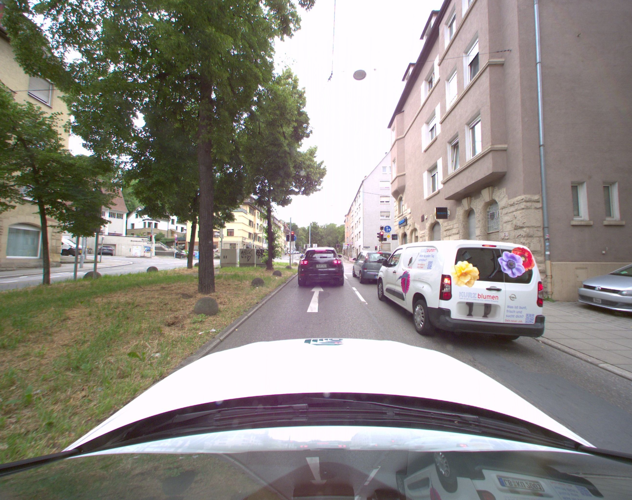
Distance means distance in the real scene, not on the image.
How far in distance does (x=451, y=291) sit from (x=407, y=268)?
5.16 feet

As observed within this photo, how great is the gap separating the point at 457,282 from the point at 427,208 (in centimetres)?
1285

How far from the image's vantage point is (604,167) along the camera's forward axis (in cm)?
780

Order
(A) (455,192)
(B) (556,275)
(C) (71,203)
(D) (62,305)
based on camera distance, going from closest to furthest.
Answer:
(D) (62,305) < (C) (71,203) < (B) (556,275) < (A) (455,192)

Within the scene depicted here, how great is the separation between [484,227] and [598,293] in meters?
4.30

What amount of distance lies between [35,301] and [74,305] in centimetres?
95

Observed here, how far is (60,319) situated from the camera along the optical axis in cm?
422

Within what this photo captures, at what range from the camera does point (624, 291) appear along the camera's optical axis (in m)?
5.88

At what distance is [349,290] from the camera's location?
9136 mm

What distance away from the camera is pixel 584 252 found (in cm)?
769

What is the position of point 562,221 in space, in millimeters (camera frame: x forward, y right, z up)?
(7742, 7921, 875)

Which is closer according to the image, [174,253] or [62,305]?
[62,305]

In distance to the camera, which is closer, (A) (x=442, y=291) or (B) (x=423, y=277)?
(A) (x=442, y=291)

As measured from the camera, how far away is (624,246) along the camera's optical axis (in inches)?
301

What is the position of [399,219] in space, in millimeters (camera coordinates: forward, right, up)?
(21350, 7101, 2581)

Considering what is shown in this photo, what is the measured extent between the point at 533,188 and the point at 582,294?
346 cm

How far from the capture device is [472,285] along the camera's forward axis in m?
3.87

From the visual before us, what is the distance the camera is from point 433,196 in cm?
1448

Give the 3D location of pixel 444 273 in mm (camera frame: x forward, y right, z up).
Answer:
(3939, 2067, -400)

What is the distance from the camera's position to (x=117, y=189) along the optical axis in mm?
6995

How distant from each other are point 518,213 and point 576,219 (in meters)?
1.85

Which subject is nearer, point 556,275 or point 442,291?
point 442,291

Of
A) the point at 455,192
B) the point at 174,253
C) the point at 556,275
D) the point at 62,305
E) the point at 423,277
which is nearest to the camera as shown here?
the point at 423,277
